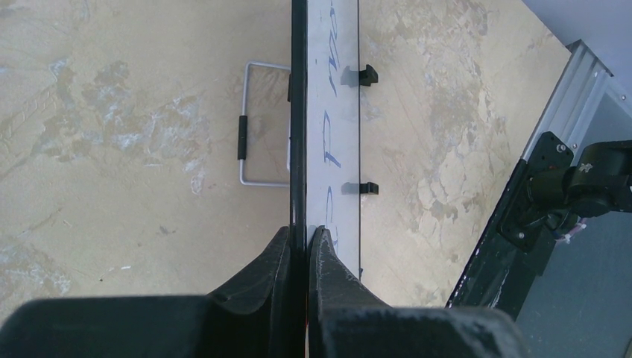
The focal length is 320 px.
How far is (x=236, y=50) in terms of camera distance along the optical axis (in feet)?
1.294

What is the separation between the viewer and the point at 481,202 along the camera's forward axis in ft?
1.605

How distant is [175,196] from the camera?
36.1 centimetres

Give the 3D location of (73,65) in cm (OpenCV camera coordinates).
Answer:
(-26.7, -12.6, 34.1)

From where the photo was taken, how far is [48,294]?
1.047 feet

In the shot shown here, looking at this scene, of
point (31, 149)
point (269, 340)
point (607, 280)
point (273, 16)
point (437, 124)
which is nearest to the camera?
point (269, 340)

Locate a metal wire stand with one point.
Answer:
(242, 138)

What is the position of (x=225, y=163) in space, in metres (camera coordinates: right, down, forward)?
(-0.113, -0.022, 0.380)

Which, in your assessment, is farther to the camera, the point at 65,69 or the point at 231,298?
the point at 65,69

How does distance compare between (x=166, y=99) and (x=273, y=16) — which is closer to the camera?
(x=166, y=99)

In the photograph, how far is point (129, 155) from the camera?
0.350m

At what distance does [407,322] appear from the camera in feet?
0.107

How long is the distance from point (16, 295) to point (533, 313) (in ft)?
2.177

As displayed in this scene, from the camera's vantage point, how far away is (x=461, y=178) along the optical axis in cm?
48.1

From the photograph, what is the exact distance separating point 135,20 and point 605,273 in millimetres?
802

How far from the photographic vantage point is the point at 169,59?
371 mm

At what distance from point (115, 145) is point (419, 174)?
0.383m

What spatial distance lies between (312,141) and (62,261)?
342mm
